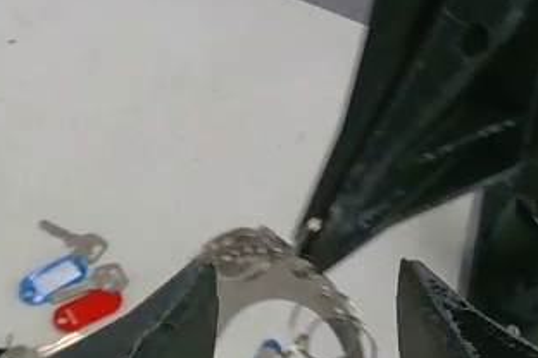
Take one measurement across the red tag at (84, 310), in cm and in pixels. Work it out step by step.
Real size ≈ 4.7 cm
Opposite edges: (54, 324), (120, 294)
Size in the image = √((120 - 54)² + (324 - 294)²) = 72 px
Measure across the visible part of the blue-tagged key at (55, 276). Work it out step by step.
Real size ≈ 4.9 cm
Opposite edges: (20, 298), (84, 259)
Size in the image = √((84 - 20)² + (298 - 259)²) = 75 px
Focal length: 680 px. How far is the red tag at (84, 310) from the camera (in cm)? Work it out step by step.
Distance from the camera = focal length × real size / size in the image = 680 × 4.7 / 72 = 44.4 cm
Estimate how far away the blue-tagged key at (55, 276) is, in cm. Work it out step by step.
Distance from the camera = focal length × real size / size in the image = 680 × 4.9 / 75 = 44.4 cm
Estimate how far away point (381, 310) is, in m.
0.52
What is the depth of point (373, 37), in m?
0.19
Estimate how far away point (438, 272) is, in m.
0.56
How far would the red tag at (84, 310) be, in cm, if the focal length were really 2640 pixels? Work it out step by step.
Distance from the camera = focal length × real size / size in the image = 2640 × 4.7 / 72 = 172.3 cm
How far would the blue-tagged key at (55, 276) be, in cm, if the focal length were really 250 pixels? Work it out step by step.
Distance from the camera = focal length × real size / size in the image = 250 × 4.9 / 75 = 16.3 cm
